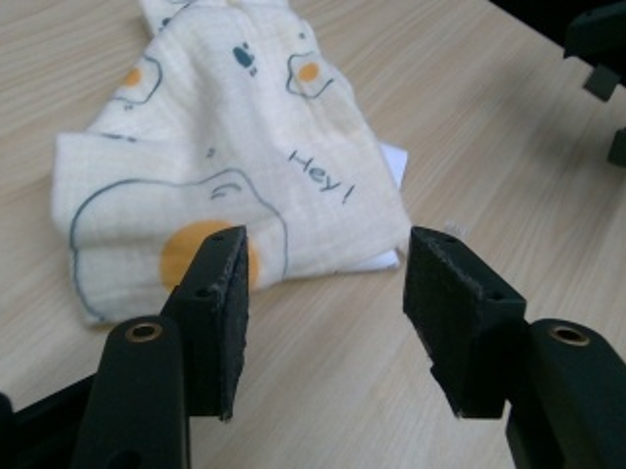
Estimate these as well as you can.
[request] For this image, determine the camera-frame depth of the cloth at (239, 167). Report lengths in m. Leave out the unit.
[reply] 0.161
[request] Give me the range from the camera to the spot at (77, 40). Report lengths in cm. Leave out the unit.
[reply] 21.5
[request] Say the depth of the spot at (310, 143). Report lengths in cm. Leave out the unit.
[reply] 19.6
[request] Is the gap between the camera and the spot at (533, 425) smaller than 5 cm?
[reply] No
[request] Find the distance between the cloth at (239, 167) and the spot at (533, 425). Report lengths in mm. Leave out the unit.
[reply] 125
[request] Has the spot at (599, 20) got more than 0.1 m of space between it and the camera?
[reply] Yes
